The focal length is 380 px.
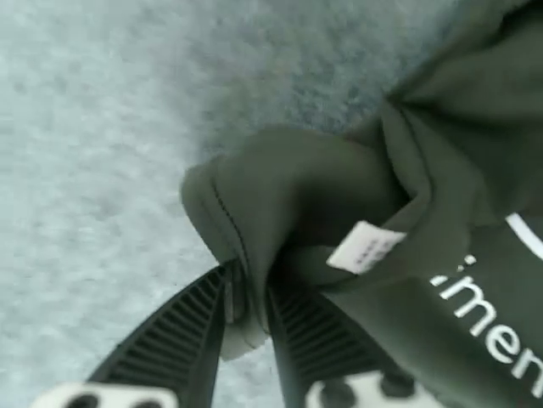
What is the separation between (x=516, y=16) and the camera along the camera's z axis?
0.116 m

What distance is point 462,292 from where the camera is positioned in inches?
5.26

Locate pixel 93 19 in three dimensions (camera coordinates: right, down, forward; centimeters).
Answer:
(-6.9, -7.3, 15.0)

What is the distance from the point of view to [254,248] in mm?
127

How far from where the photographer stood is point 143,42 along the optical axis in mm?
149

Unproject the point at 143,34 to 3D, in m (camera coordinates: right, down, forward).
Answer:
(-0.049, -0.065, 0.148)

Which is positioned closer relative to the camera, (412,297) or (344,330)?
(344,330)

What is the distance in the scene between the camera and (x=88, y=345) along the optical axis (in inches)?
7.52

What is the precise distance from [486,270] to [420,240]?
0.100 ft

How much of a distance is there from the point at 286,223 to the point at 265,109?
1.86 inches

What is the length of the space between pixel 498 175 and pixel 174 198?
121 mm

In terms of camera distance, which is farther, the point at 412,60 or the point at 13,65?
the point at 13,65

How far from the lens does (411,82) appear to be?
12.7 centimetres

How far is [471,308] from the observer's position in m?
0.134

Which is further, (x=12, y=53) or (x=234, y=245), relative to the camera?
(x=12, y=53)

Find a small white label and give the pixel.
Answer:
(366, 246)

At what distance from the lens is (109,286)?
7.10 inches

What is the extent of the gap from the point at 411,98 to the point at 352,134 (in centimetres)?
2.2
